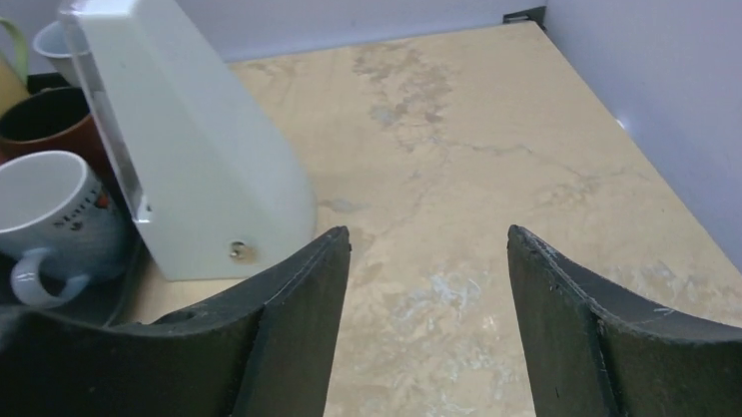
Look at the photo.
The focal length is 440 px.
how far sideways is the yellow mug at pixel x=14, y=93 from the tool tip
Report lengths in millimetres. Left by 356 millimetres
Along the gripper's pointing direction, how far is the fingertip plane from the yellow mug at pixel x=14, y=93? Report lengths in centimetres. About 22.9 centimetres
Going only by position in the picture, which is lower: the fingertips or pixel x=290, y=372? Pixel x=290, y=372
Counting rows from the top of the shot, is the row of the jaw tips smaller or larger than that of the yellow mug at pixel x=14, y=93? Larger
